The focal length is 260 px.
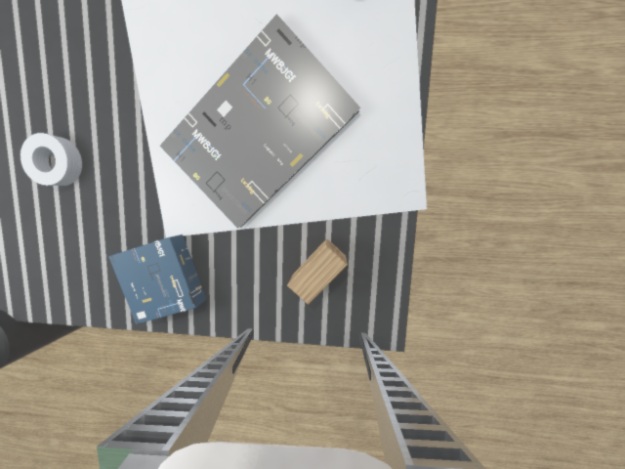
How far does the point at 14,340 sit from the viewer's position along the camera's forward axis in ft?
1.195

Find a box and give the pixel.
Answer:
[158,278]

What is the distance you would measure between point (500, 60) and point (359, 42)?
0.895 metres

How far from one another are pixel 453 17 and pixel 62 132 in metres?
1.122

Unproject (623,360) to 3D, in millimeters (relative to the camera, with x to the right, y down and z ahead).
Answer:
(1168, 471, 960)

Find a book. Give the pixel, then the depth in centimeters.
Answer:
[260, 123], 29.7 centimeters

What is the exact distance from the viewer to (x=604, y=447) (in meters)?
1.011

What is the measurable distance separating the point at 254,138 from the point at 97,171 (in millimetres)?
217

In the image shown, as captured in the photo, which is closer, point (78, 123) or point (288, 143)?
point (288, 143)

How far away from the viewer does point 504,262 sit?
0.947 metres

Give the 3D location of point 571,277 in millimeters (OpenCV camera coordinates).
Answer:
(948, 155, 935)

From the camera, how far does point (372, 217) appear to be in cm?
31.3

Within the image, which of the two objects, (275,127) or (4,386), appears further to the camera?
(4,386)

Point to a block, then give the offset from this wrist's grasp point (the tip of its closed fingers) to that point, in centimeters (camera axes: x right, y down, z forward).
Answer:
(317, 272), offset (1.0, -2.3, 11.4)

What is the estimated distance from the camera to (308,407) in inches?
42.95

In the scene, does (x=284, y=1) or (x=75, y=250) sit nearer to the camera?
(x=284, y=1)

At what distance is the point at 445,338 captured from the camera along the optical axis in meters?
1.003

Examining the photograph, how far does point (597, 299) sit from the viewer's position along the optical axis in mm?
939

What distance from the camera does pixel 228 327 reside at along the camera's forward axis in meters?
0.348
